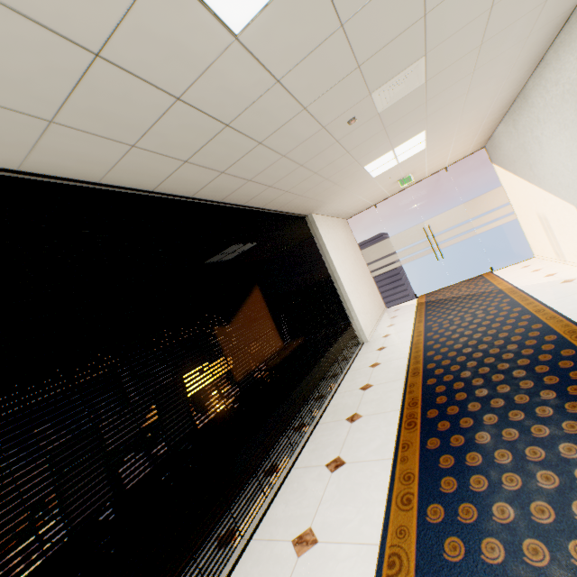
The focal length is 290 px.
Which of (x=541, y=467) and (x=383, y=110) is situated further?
(x=383, y=110)

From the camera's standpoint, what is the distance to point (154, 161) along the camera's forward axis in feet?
7.57

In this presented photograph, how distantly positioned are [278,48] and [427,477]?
119 inches

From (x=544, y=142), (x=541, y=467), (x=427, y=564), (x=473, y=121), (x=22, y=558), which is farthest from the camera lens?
(x=473, y=121)

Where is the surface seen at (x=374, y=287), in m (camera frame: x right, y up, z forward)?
(2.57, 0.04, 8.62)

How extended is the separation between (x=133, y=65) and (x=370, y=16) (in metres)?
1.48

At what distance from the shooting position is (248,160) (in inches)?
115

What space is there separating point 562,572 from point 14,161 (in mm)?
3521

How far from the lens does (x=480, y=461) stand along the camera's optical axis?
200 centimetres

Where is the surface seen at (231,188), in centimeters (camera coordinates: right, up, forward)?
(-67, 117, 338)

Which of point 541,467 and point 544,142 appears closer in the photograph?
point 541,467

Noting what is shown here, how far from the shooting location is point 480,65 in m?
3.06

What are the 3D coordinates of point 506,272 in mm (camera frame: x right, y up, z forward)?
(5153, 373, 6828)

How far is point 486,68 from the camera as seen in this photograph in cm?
317

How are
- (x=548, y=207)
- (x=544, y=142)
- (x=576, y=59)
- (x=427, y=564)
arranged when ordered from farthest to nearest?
(x=548, y=207) → (x=544, y=142) → (x=576, y=59) → (x=427, y=564)

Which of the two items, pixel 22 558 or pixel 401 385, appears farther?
pixel 401 385

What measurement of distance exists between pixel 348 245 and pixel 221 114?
6146 mm

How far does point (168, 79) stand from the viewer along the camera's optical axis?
1653 mm

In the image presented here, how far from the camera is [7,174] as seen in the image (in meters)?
1.82

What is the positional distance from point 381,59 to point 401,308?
6.53 meters

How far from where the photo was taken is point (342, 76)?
2271 millimetres

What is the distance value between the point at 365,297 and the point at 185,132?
19.8 ft

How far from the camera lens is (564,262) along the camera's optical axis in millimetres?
5535
